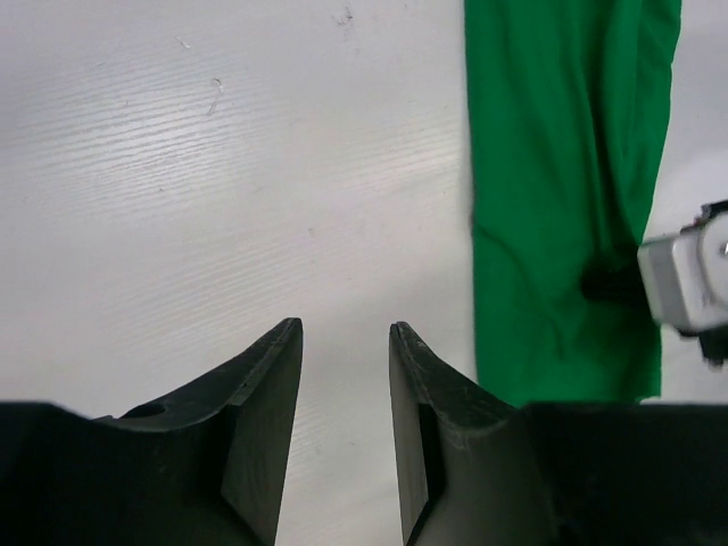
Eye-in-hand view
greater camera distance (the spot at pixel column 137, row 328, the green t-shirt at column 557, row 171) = The green t-shirt at column 557, row 171
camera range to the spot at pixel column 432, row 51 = 11.8 inches
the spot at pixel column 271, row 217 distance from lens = 11.0 inches
